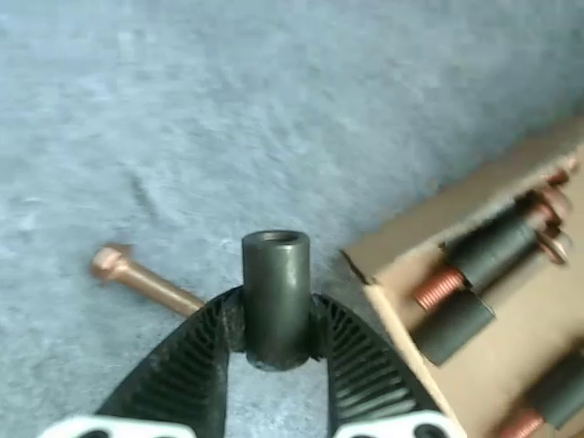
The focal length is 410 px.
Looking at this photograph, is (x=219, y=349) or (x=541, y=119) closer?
(x=219, y=349)

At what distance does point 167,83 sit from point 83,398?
0.143 metres

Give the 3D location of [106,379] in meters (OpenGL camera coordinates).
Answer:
(-0.087, -0.071, -0.184)

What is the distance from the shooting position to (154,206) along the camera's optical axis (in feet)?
0.567

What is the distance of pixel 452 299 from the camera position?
182mm

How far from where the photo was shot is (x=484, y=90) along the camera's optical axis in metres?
0.177

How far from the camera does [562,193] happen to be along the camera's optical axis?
16.9 centimetres

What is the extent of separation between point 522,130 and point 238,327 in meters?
0.150

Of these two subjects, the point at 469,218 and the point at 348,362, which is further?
the point at 469,218

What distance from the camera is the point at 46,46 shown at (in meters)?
0.159

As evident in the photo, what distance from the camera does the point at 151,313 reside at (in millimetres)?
181

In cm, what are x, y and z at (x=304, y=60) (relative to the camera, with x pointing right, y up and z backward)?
(0.1, 6.5, -16.8)

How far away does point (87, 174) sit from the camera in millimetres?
168

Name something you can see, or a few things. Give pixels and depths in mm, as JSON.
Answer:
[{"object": "box", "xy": [456, 205], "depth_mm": 152}, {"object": "bolt", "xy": [151, 284], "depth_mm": 168}, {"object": "black sleeve", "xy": [276, 275], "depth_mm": 103}]

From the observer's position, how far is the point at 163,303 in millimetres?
172

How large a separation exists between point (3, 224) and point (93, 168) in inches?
1.74

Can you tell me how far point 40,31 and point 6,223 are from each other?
7.7cm

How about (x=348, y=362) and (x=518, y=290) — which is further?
(x=518, y=290)
